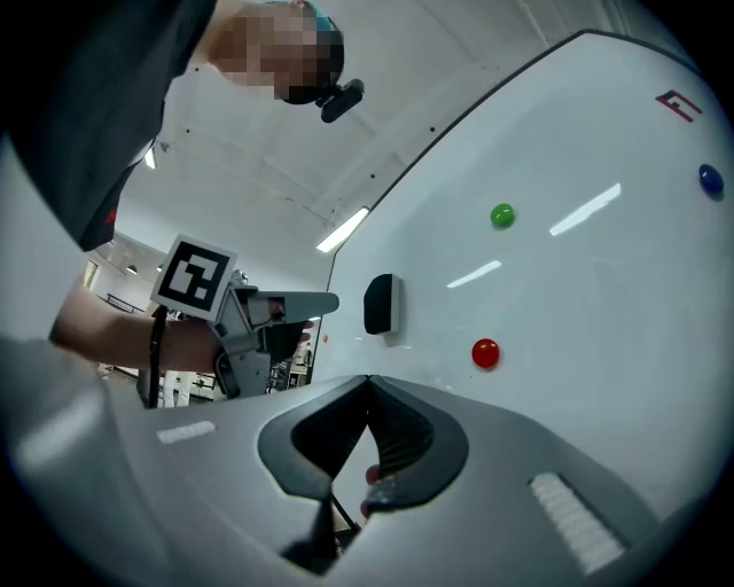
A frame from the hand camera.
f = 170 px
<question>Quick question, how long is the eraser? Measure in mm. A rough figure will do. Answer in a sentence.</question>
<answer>The real-world length of the eraser comes to approximately 111 millimeters.</answer>
